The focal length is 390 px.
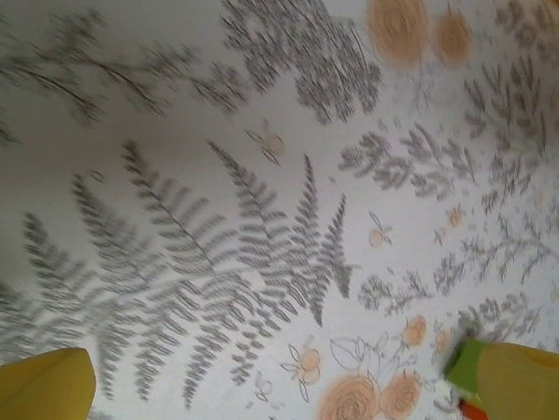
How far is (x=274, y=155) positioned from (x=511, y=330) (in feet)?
0.760

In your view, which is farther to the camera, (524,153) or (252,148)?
(524,153)

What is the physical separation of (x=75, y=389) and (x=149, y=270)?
5.4 cm

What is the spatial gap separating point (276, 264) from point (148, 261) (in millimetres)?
53

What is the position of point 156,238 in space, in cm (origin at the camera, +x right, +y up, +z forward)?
(-4.4, -1.0, 13.7)

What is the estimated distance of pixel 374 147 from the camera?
18.8 cm

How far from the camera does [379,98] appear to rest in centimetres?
18.6

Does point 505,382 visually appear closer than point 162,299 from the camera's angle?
Yes

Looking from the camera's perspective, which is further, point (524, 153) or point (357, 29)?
point (524, 153)

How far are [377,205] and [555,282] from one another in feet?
0.693

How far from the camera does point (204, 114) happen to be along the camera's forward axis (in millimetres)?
142

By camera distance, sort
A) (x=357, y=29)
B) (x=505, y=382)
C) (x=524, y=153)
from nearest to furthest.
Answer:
(x=505, y=382) < (x=357, y=29) < (x=524, y=153)

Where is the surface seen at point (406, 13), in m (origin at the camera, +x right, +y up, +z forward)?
(0.062, 0.095, 0.190)

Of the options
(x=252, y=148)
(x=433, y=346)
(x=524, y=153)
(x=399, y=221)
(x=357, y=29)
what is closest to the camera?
(x=252, y=148)

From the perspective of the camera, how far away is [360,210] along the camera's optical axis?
0.187 metres

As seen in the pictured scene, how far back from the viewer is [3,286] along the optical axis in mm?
114

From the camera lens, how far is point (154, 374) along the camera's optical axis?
14.1 centimetres

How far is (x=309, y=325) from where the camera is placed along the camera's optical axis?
177 millimetres

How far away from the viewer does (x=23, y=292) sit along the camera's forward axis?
11.7cm

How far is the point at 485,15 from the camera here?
224 mm

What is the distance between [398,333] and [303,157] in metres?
0.114

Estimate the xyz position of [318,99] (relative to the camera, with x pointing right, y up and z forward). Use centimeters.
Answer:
(1.7, 4.7, 16.8)
